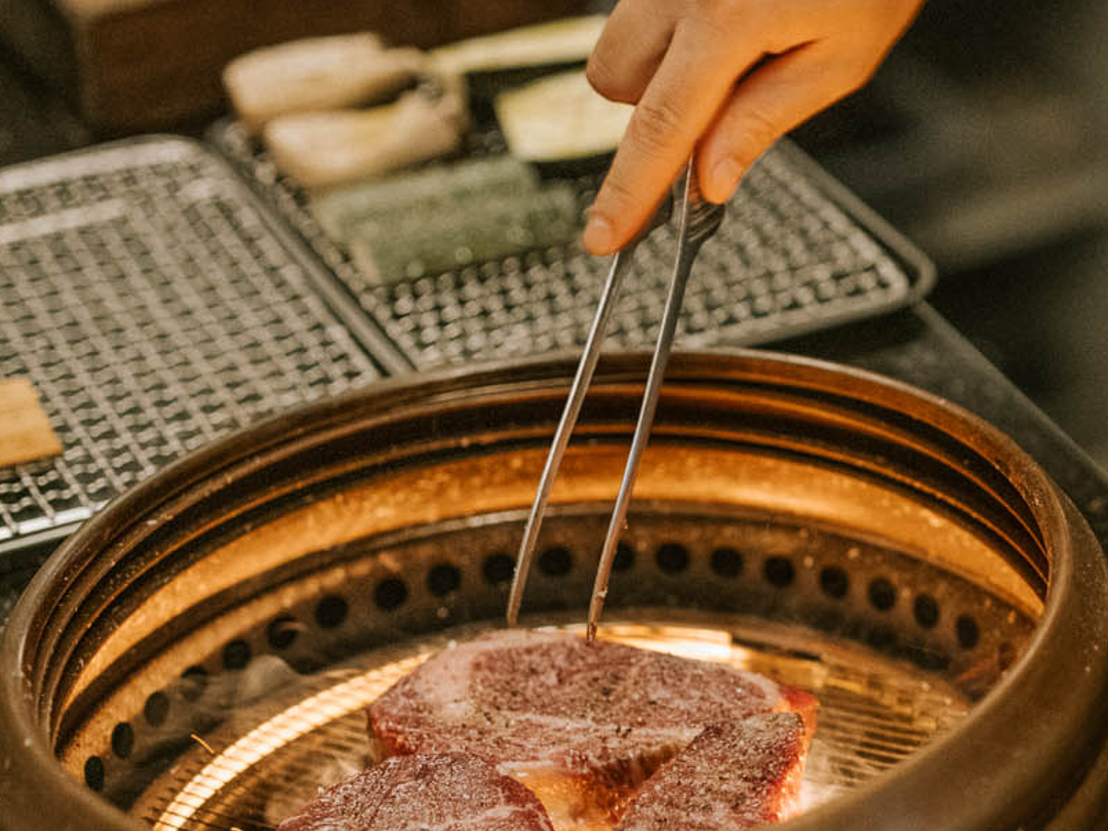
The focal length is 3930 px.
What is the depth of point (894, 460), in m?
1.148
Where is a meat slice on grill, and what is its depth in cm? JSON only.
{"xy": [567, 714], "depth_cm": 110.3}
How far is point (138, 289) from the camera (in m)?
1.313
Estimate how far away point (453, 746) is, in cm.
109.5
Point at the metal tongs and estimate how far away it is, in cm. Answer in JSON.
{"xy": [573, 399], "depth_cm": 112.9}
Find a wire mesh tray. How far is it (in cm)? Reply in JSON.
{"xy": [556, 289], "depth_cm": 132.4}
